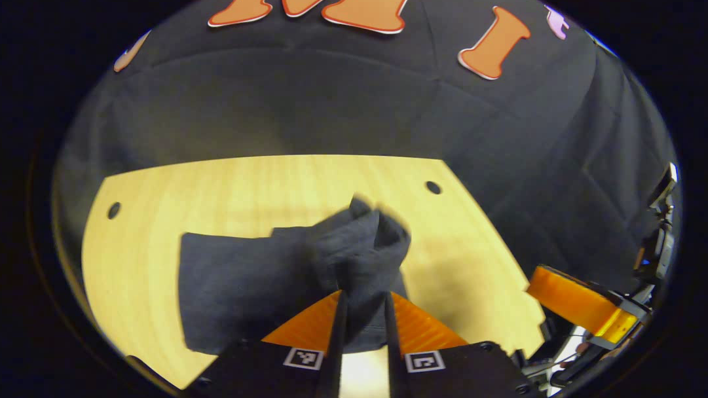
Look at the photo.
[request] Depth reading at the wooden table near (211, 186)?
A. 27 cm
B. 41 cm
C. 18 cm
D. 61 cm
[reply] B
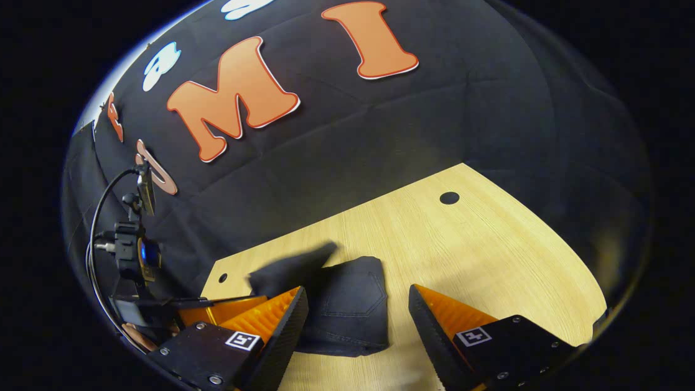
[request] Depth reading at the spot at (310, 169)?
A. 55 cm
B. 120 cm
C. 25 cm
D. 262 cm
[reply] A
